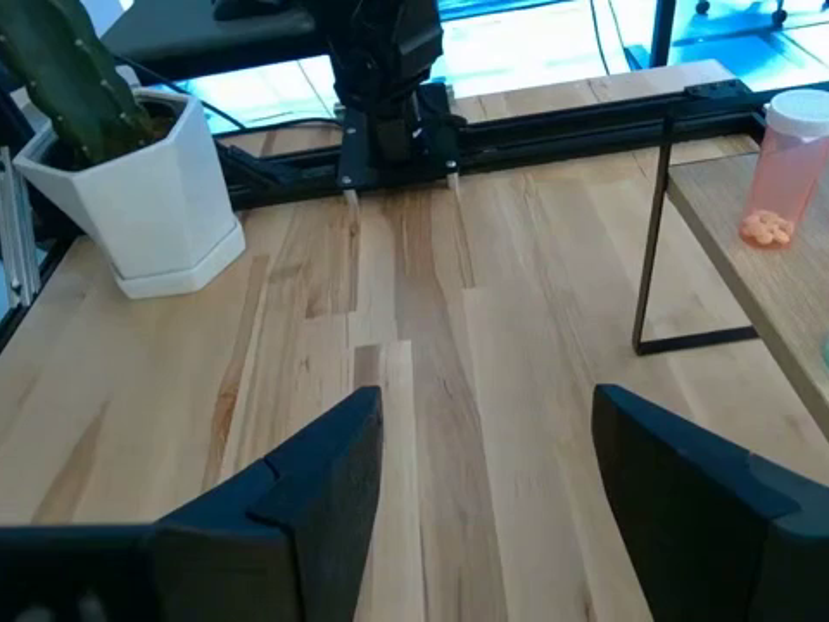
### How many metres is the green plant from the camera along each axis? The axes are x right, y down, z forward; give signed x, y, z.
(-0.263, -0.175, 0.374)

